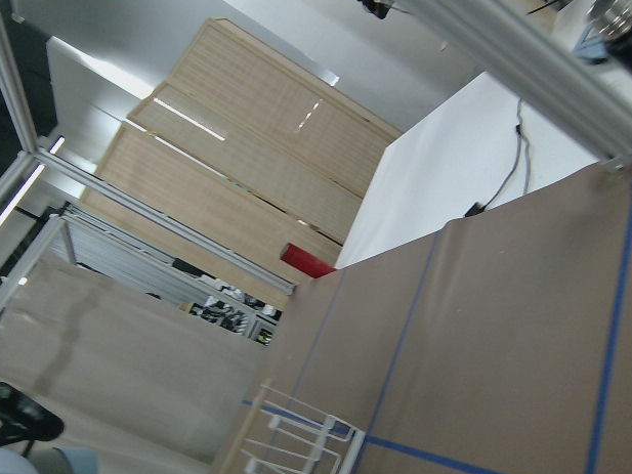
Find the distance between the brown table at column 485, row 329 and the camera. (Unit: centimeters) Tell me briefly.
Roughly 65.6 cm from the viewpoint.
How much distance separates the camera from the white desk at column 454, row 165 (centimeters)? Tell me briefly.
The white desk at column 454, row 165 sits about 125.5 cm away.
need distance the aluminium post at column 535, row 80 to the white desk at column 454, row 165
(Unit: centimeters) Tell me briefly.
Around 76.1 cm.
Quick check: how far is the brown table at column 485, row 329 from the surface at column 302, row 393 (centimeters)? Tell me briefly.
About 57.4 cm, straight-line.
